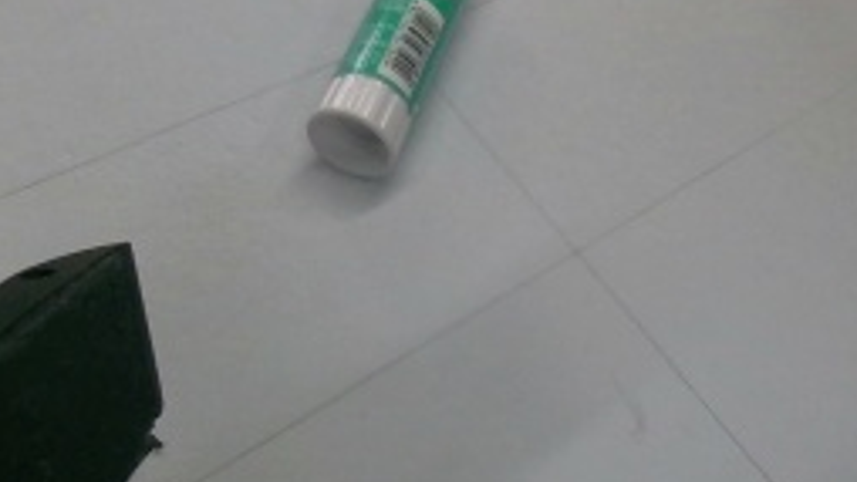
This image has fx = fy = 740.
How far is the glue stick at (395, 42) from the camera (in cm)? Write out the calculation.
Actual span ≈ 2.2 cm
Edge pixels: (364, 27), (436, 63)
Apparent span = √((436 - 364)² + (63 - 27)²) = 80 px
Depth = focal length · actual span / apparent span = 740 · 2.2 / 80 = 20.4 cm
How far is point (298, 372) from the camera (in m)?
0.181
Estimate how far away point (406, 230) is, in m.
0.203
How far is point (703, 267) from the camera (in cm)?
21.5
